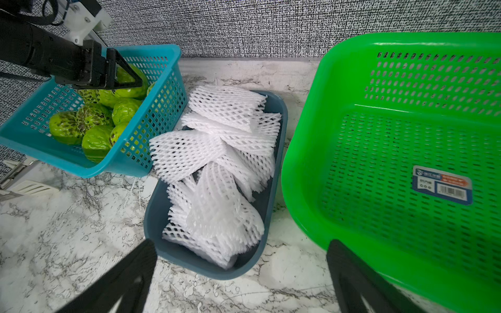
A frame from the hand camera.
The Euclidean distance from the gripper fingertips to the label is 0.278 m.
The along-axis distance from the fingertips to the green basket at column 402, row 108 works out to 0.209 m.
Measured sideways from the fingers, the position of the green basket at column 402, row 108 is 0.243 m right.
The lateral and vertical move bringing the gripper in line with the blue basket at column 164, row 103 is 0.154 m left and 0.016 m up.
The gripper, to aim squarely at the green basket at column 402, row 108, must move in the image up.
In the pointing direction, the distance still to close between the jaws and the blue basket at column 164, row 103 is 0.271 m.
